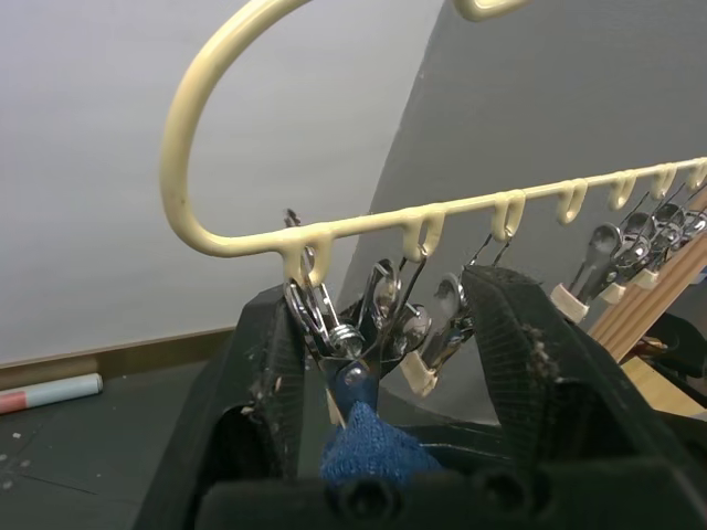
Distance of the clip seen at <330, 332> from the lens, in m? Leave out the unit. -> 0.091
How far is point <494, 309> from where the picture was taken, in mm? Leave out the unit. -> 84
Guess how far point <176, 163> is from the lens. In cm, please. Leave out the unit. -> 7.3
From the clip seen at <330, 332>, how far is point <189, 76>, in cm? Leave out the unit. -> 5.4
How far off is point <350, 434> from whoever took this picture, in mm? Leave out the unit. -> 93
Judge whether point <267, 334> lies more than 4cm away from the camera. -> Yep.
